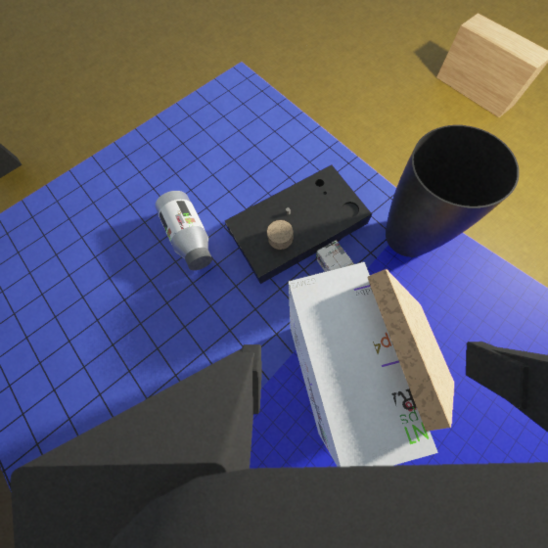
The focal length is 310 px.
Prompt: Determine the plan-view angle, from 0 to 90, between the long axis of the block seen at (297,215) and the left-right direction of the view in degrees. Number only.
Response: 30

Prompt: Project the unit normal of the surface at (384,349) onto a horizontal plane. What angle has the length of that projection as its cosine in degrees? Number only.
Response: 90

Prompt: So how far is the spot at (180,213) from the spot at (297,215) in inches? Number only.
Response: 6

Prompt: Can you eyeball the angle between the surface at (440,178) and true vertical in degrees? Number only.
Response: 6

